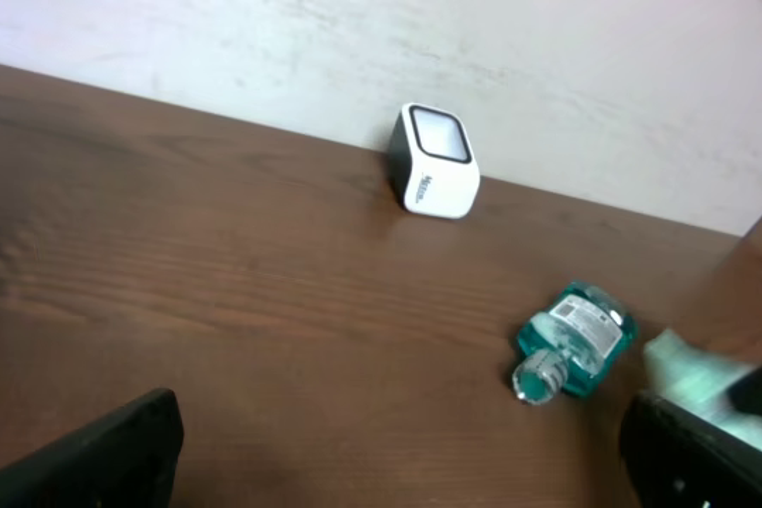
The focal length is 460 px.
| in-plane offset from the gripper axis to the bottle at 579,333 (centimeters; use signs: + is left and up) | -14.5, -14.6 |
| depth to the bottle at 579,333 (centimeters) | 36.7 |
